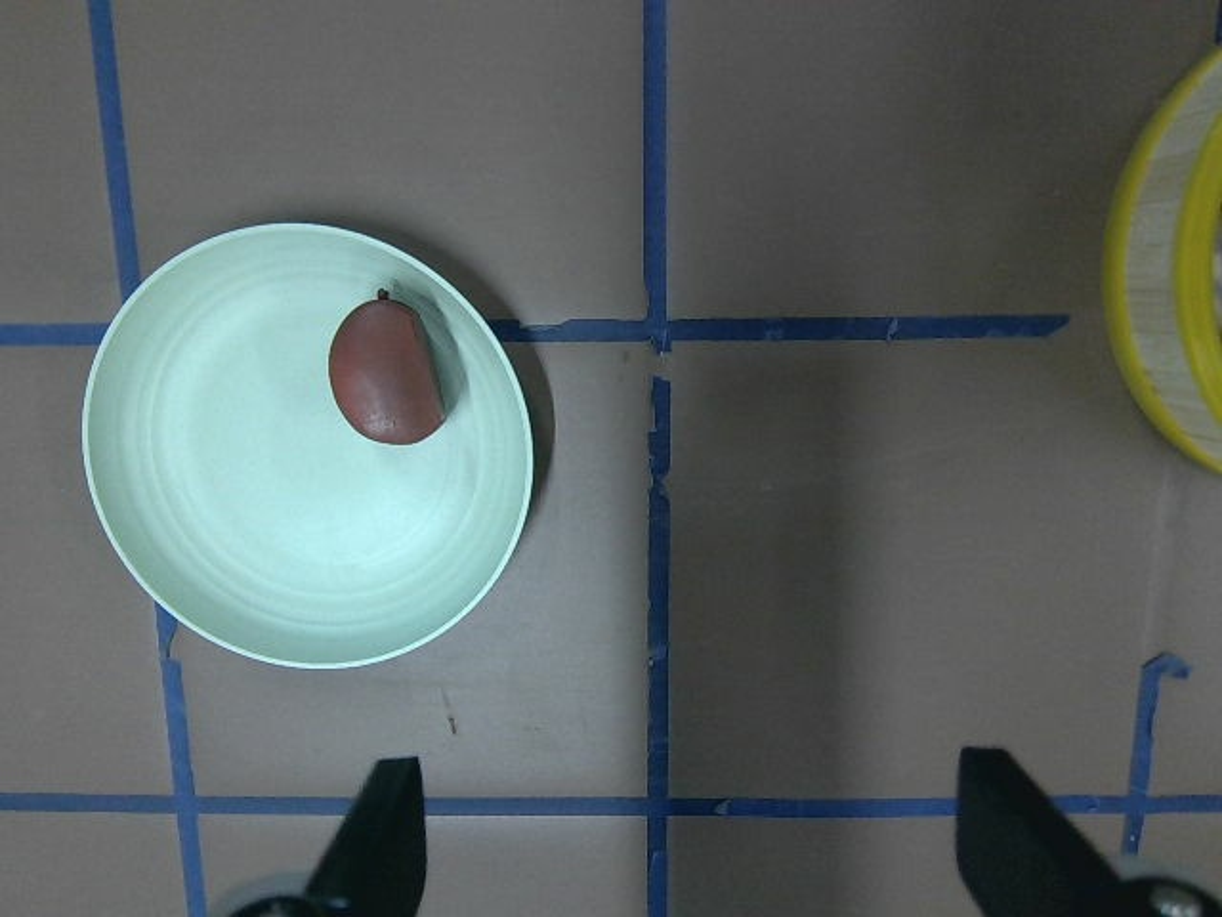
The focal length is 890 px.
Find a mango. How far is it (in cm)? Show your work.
Position in the image: (388, 369)
Endpoints: (366, 302), (398, 443)
Size in pixels = √((398 − 366)² + (443 − 302)²) = 145 px
Actual size ≈ 6.0 cm
Depth = focal length × actual size ÷ size in pixels = 890 × 6.0 ÷ 145 = 36.8 cm
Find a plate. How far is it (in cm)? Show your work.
Position in the image: (289, 535)
Endpoints: (83, 446), (531, 446)
Size in pixels = 531 − 83 = 448 px
Actual size ≈ 19.8 cm
Depth = focal length × actual size ÷ size in pixels = 890 × 19.8 ÷ 448 = 39.3 cm
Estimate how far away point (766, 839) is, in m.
0.453
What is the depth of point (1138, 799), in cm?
44.5
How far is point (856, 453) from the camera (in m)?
0.414
